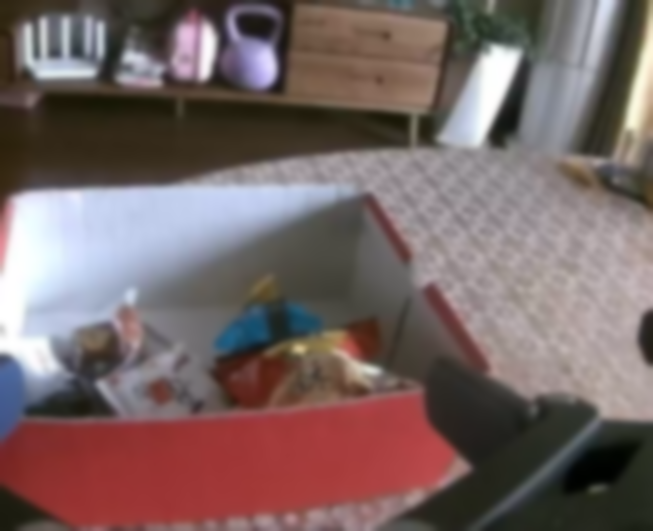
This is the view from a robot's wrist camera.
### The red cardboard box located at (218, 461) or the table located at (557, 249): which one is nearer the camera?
The red cardboard box is closer to the camera.

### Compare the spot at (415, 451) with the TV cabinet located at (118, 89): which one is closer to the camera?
The spot at (415, 451) is the nearer one.

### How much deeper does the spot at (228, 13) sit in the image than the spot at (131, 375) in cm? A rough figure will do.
Looks like 139 cm.

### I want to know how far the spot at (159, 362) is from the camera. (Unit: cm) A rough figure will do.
The spot at (159, 362) sits about 38 cm away.

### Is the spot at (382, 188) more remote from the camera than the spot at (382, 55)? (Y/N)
N

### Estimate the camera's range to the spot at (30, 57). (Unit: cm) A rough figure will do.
Somewhere near 174 cm.

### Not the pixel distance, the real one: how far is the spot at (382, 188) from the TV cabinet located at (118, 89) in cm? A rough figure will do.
That's roughly 133 cm.

